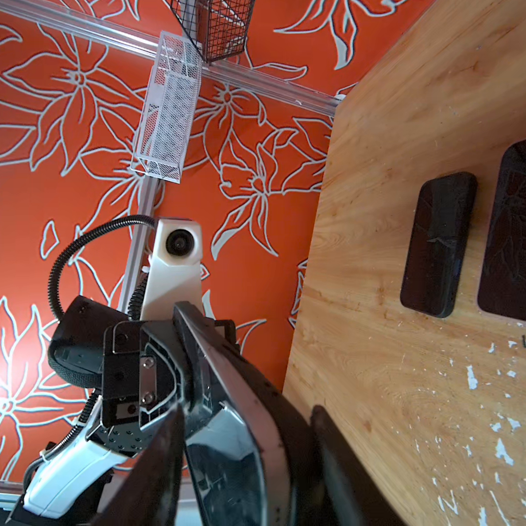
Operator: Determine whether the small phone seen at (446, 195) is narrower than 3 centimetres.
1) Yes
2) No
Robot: 2
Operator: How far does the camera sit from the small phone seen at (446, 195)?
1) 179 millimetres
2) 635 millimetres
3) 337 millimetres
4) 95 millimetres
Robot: 3
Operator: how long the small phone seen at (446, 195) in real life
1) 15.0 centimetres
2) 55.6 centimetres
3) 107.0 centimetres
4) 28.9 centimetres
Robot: 1
